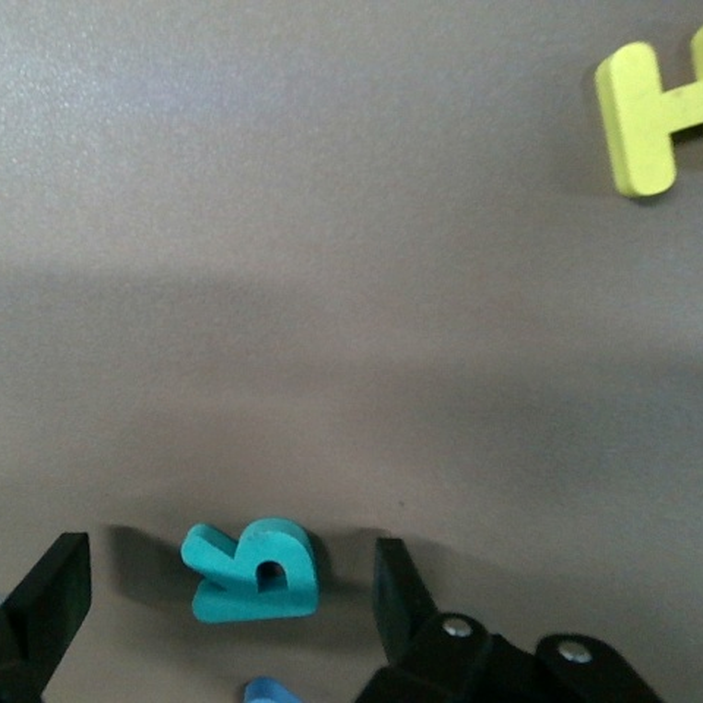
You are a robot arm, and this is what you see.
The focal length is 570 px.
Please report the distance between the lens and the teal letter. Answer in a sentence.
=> It's about 0.147 m away.
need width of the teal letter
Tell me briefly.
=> Looks like 0.030 m.
